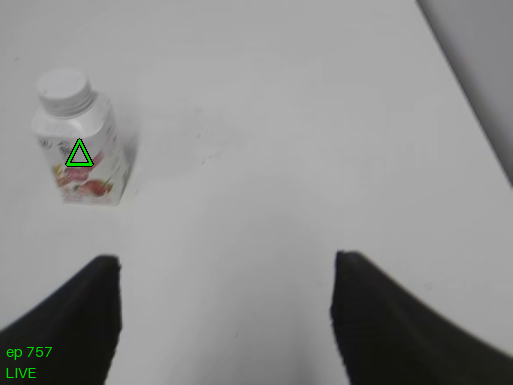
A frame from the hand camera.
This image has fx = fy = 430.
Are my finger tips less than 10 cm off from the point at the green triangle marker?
No
